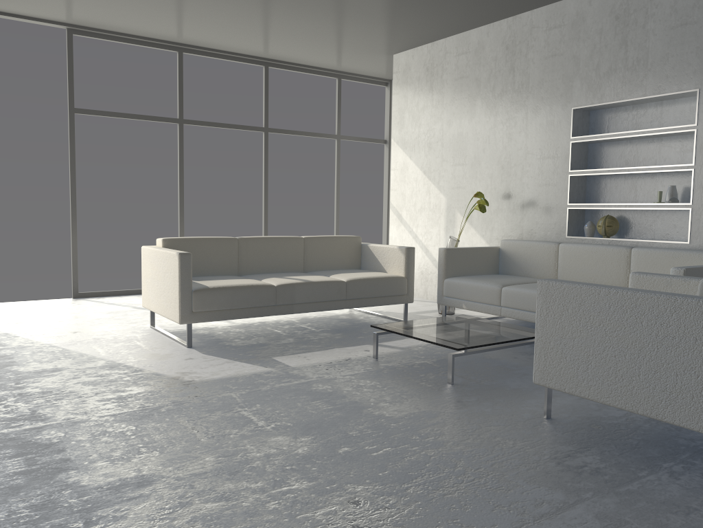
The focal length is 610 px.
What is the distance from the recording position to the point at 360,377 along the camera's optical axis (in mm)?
3160

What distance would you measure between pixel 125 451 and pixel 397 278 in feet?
9.22

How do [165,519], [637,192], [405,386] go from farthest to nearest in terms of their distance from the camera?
[637,192] → [405,386] → [165,519]

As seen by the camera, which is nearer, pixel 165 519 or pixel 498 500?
pixel 165 519

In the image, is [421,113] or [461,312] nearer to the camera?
[461,312]

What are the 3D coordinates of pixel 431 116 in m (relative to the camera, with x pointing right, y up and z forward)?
(0.78, 1.43, 5.92)

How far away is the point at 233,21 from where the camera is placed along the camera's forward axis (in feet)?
17.5

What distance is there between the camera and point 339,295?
4.36 meters

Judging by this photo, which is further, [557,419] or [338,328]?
[338,328]

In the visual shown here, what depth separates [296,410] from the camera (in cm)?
262

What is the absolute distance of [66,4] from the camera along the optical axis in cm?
496

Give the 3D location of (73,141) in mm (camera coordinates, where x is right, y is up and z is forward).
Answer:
(-2566, 1126, 5626)

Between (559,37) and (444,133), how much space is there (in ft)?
4.57

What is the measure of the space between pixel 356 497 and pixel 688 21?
3.75 m

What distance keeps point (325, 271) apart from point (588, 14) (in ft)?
9.04

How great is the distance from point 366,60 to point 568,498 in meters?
5.61

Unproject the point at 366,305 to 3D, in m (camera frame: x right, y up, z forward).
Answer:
(0.11, -0.31, 4.52)

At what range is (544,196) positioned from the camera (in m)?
4.88

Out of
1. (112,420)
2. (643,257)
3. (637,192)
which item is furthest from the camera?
(637,192)

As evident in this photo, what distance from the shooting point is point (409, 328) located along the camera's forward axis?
3529 millimetres

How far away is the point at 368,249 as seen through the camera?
16.8 ft

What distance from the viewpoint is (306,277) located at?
4.40 metres

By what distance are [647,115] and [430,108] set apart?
2115 mm
